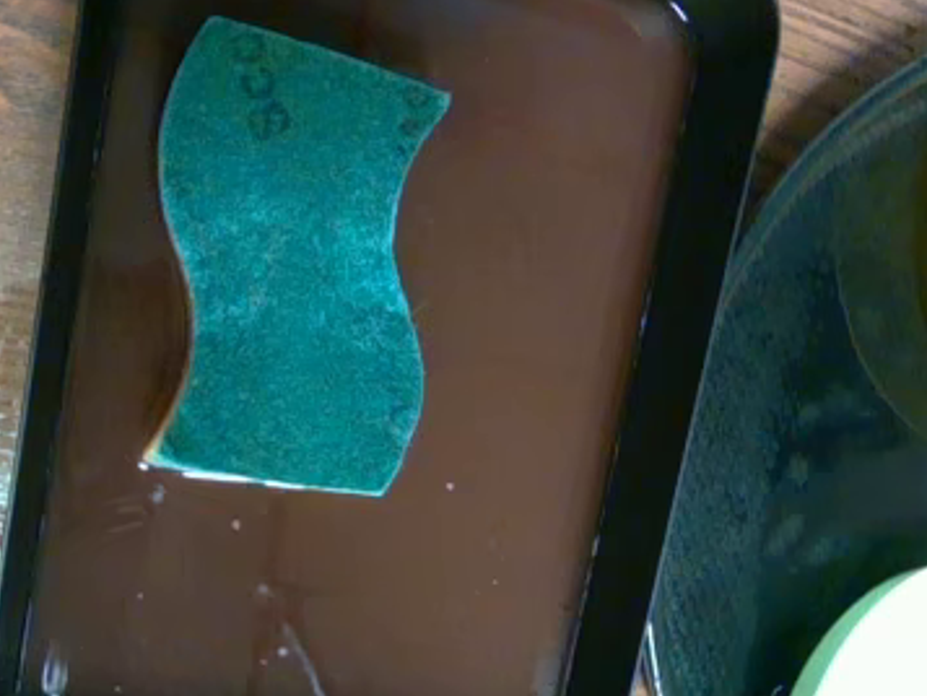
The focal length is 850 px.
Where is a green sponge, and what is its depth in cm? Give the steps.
Location: (297, 128)
Opposite edges: (272, 483), (311, 46)
Size in the image = sqrt((311 - 272)^2 + (483 - 46)^2) = 439 px
Physical size: about 11.3 cm
Depth = focal length * physical size / size in the image = 850 * 11.3 / 439 = 21.9 cm
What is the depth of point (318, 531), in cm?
25.9
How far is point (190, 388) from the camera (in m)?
0.223
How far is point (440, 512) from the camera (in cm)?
27.0
